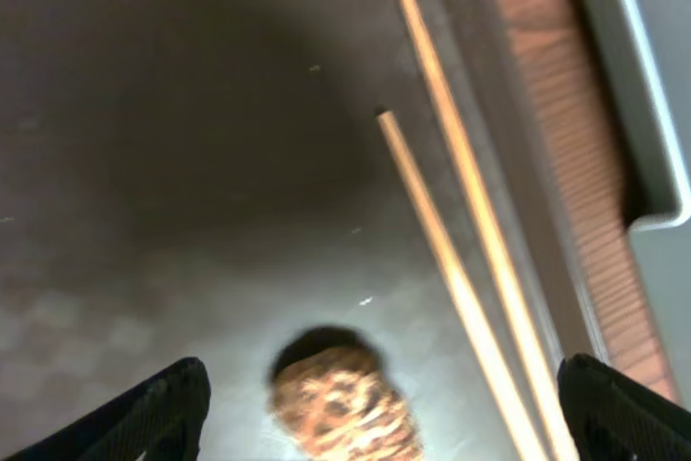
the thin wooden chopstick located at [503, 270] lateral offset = right by 51 mm
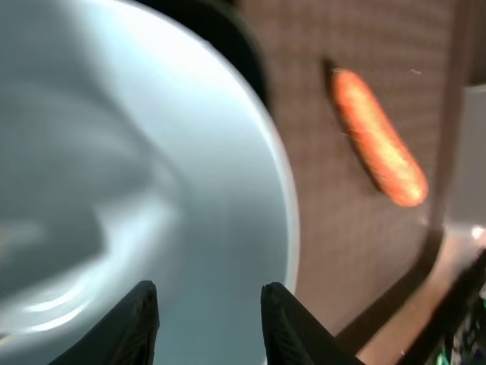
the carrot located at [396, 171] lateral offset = right by 120 mm
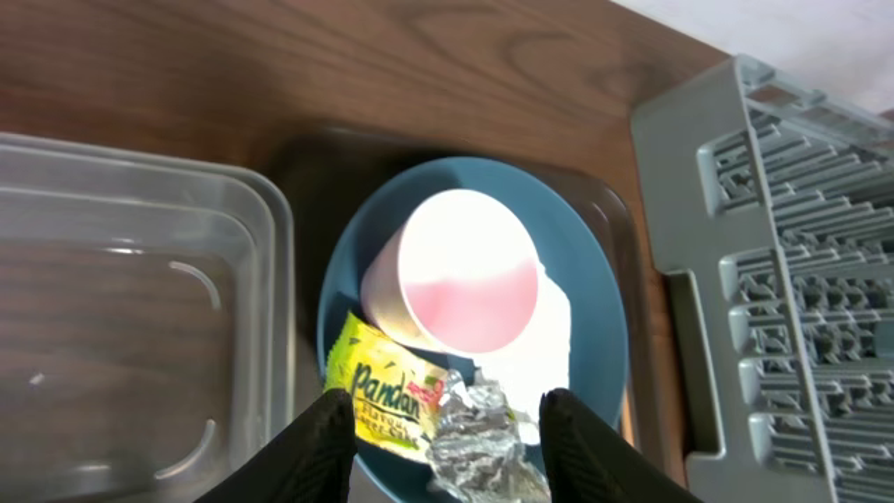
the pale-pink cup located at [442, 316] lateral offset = left by 3 mm
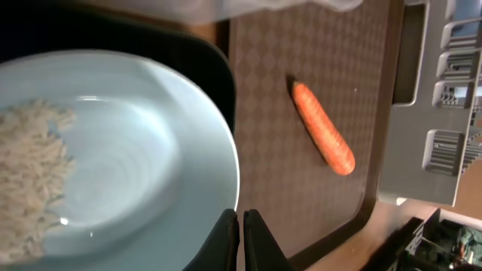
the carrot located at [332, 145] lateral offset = right by 90 mm
